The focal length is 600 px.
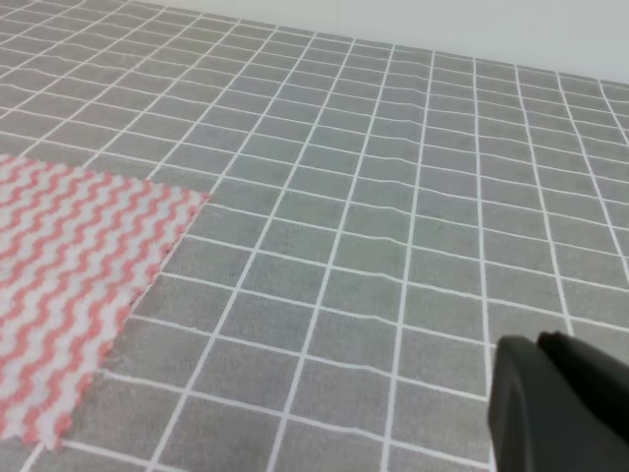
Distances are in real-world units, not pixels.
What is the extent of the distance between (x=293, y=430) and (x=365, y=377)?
0.05m

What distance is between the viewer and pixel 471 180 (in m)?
0.47

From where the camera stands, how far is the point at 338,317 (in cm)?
32.4

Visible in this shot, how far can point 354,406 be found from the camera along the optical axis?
0.903ft

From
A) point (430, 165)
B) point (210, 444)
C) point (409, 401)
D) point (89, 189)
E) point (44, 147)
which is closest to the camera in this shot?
point (210, 444)

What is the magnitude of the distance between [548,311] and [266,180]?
209 millimetres

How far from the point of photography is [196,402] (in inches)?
10.55

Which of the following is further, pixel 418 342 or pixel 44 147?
pixel 44 147

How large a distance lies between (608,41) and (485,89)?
0.17 m

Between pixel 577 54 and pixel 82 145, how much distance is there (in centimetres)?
55.4

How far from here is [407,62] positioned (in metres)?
0.68

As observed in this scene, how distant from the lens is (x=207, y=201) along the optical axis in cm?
40.5

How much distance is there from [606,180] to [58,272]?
41.9 centimetres

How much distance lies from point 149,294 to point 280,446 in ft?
0.38

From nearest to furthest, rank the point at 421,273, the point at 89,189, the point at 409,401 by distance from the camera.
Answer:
the point at 409,401
the point at 421,273
the point at 89,189

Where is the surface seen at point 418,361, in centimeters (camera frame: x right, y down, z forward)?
(5.8, 5.5, 30.4)

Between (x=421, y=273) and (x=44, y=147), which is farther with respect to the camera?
(x=44, y=147)

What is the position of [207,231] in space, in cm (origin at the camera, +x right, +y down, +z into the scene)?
(-6.1, -1.4, 37.6)

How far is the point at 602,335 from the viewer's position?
0.34 m

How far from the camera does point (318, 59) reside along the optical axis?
2.160 feet

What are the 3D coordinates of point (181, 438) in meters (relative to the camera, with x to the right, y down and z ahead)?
(-0.052, 0.078, 0.253)

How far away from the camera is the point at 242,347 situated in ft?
0.98

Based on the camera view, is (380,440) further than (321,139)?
No
